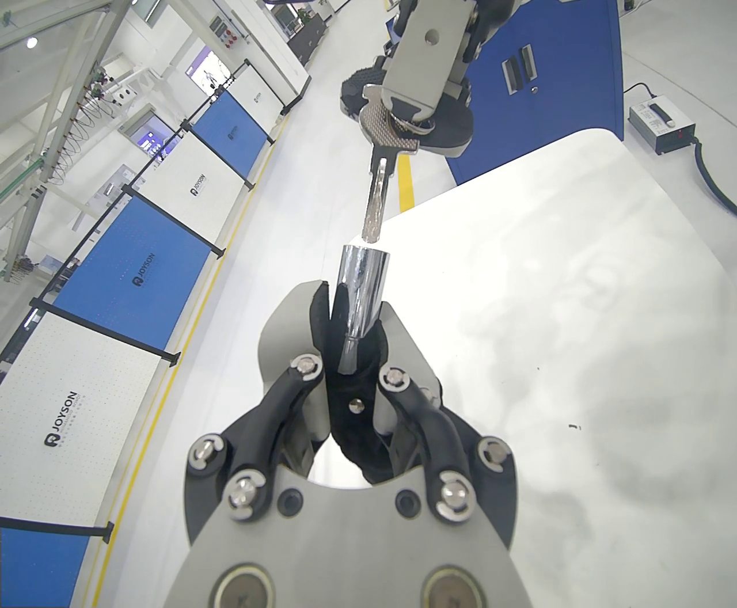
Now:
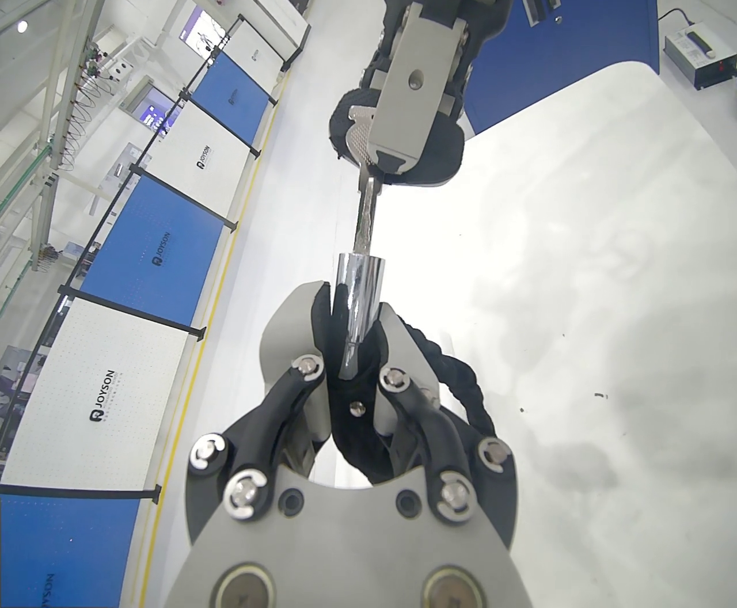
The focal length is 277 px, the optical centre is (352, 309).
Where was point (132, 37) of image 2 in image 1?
[139, 66]
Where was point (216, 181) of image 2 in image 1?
[207, 208]
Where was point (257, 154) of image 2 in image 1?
[250, 187]
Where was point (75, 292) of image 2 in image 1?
[48, 307]
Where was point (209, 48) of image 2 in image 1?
[214, 86]
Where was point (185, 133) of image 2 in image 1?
[181, 161]
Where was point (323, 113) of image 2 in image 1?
[318, 155]
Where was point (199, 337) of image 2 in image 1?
[172, 362]
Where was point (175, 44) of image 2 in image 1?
[180, 78]
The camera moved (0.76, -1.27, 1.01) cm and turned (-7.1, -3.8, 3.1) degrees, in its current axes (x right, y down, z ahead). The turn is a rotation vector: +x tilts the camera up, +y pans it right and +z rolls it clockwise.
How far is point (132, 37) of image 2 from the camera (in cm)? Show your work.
Match in image 1: (139, 66)
Lens distortion: too large to triangulate
Depth by eye ~ 398.9 cm
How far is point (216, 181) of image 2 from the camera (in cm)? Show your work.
Match in image 1: (207, 208)
Lens distortion: small
With the camera's turn undone = (207, 208) rotated by (7.1, 3.8, -3.1) degrees = (217, 179)
Parallax in y = 179 - 181 = -2 px, too small to triangulate
Depth by eye ~ 338.1 cm
